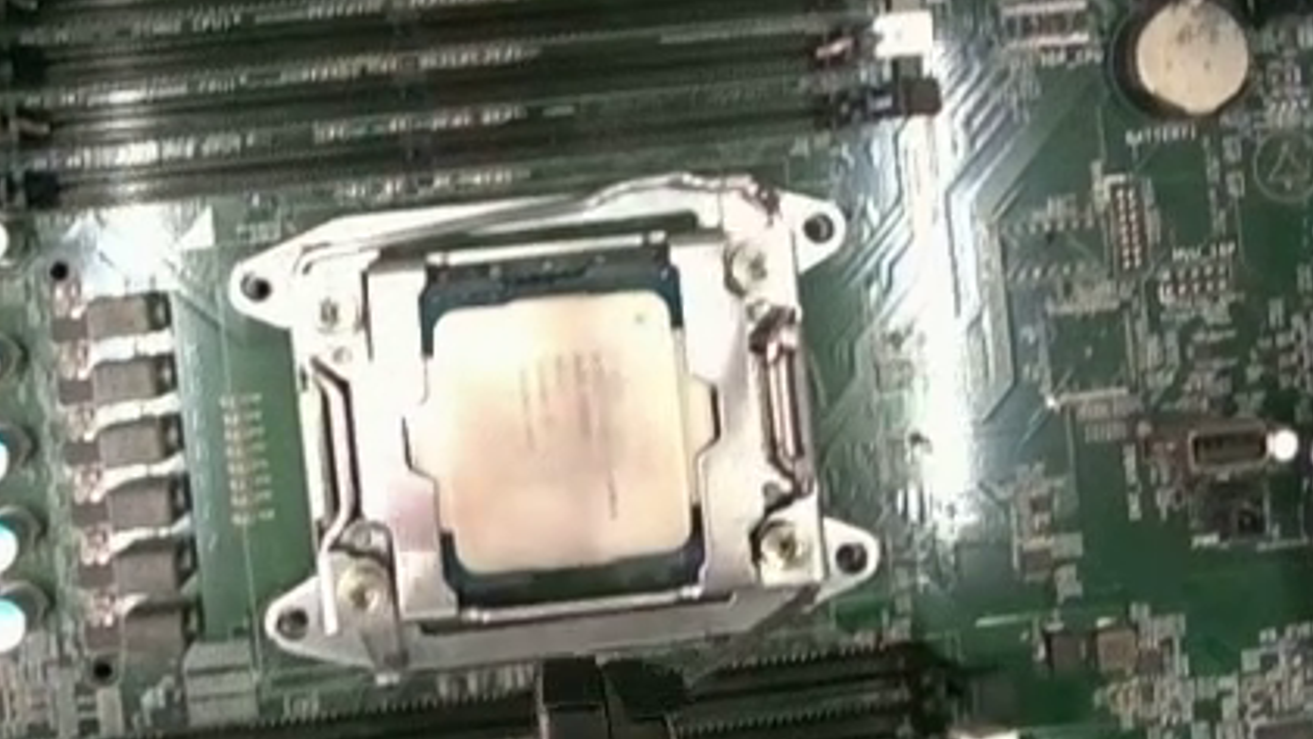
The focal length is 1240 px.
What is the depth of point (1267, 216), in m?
0.214
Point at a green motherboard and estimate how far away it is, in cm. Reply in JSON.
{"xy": [1096, 291], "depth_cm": 21.2}
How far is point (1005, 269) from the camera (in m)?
0.211
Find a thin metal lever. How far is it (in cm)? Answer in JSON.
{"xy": [506, 226], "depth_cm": 20.4}
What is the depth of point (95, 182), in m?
0.202
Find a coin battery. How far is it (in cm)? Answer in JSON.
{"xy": [1180, 48], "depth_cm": 20.7}
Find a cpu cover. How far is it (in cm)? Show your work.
Pixel: (353, 456)
Edge pixels: (305, 452), (807, 395)
Apparent size = sqrt((807 - 305)^2 + (452 - 395)^2) = 505 px
Actual size: about 8.2 cm
Distance from the camera = focal length * actual size / apparent size = 1240 * 8.2 / 505 = 20.1 cm
